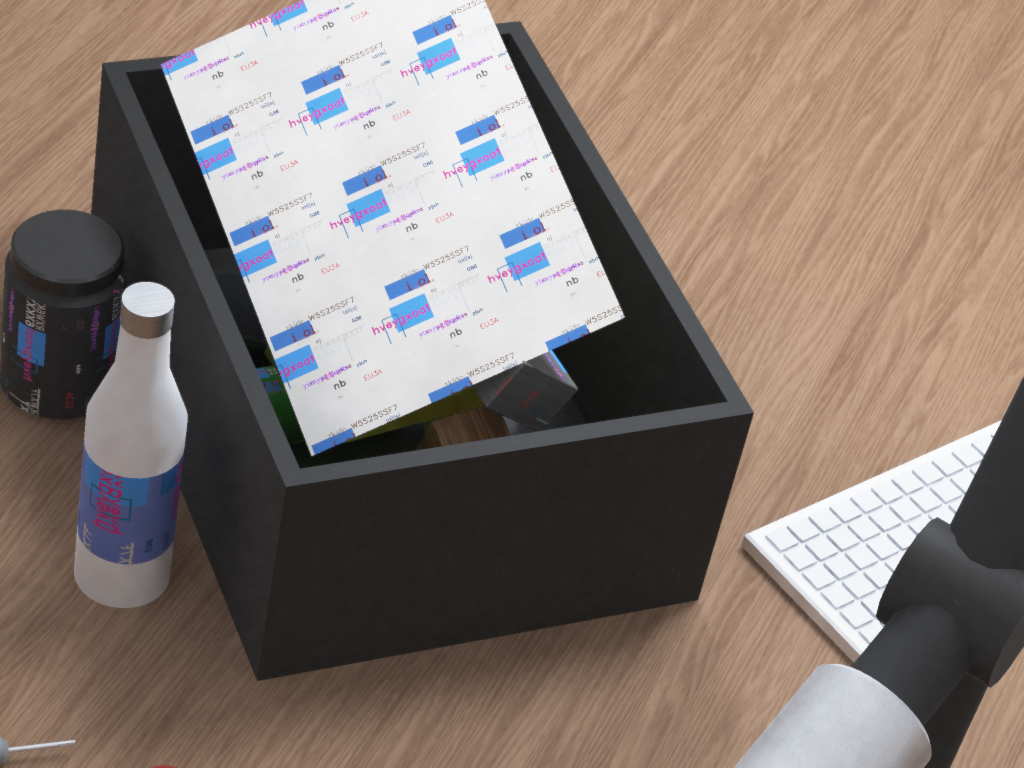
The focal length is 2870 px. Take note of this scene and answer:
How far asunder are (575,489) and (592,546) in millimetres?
60

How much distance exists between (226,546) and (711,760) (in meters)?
0.327

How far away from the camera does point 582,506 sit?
175.1cm

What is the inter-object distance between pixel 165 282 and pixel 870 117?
2.276 ft

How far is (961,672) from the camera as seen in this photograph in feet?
4.342

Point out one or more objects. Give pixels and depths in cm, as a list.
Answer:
- jar (60, 311): 181.8 cm

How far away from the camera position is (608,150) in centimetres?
219.4

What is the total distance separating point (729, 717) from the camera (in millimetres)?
1794

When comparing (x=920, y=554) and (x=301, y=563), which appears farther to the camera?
(x=301, y=563)

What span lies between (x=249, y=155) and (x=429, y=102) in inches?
4.76

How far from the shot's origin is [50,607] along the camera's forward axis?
1.772m

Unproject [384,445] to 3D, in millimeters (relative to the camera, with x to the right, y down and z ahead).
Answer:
(-85, 41, 1917)

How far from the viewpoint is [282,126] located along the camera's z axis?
1.843 metres

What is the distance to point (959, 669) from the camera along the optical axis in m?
1.320

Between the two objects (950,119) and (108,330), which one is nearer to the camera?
(108,330)

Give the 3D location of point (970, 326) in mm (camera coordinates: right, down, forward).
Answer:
(337, -42, 2109)

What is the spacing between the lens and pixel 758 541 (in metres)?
1.891

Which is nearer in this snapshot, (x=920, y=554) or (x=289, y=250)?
(x=920, y=554)
